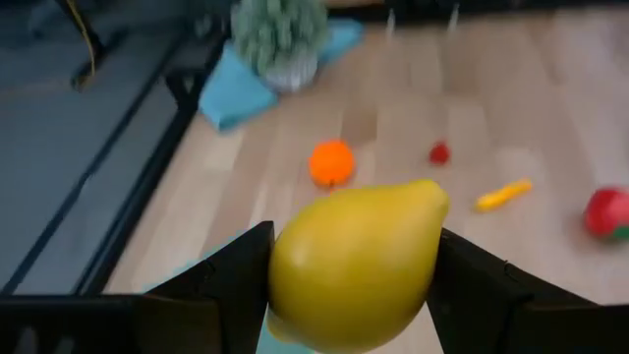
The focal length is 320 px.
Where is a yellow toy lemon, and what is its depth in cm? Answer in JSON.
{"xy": [355, 254], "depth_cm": 7.4}
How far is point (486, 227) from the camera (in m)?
0.32
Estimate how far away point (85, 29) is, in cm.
213.6
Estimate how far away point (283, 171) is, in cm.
40.8
